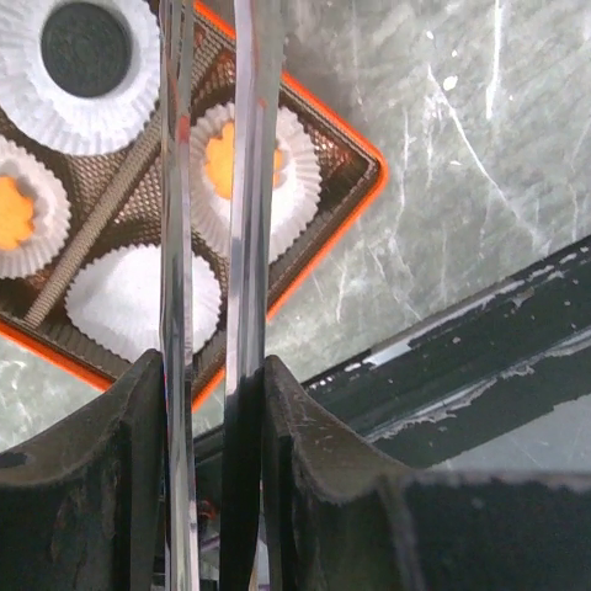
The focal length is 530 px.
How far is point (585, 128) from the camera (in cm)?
31.4
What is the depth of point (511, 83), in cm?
30.2
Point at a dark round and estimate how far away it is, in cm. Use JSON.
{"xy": [85, 40], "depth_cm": 27.2}
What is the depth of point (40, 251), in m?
0.31
